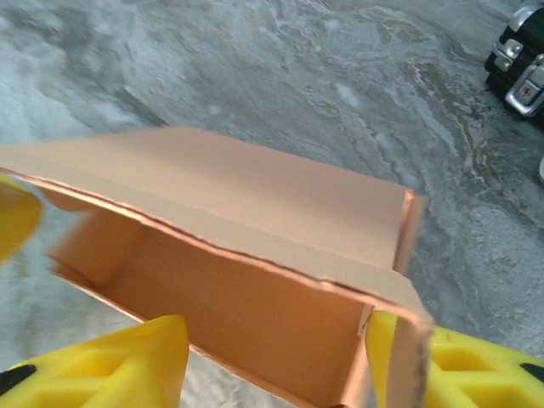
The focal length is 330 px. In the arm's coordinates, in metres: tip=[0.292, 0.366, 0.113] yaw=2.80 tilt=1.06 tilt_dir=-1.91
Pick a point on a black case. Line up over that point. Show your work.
Black case: at (514, 64)
Spot straight below the gripper: (279, 379)
Offset right in the image ~ 0.188 m
Offset up in the image ~ 0.207 m
Image right, in the arm's axes = (cos(yaw), sin(yaw)) = (cos(2.80), sin(2.80)) = (-0.942, 0.335)
Image up, in the arm's axes = (-sin(yaw), cos(yaw)) = (-0.335, -0.942)
Move = offset right * image right + offset up * image up = 0.188 * (-0.942, 0.335) + 0.207 * (-0.335, -0.942) = (-0.246, -0.132) m
Target = tip + move = (0.292, 0.366) + (-0.246, -0.132) = (0.046, 0.234) m
Distance to move = sqrt((-0.246)**2 + (-0.132)**2) = 0.279 m
Lined up already (within 0.02 m)? 0.279 >= 0.02, so no
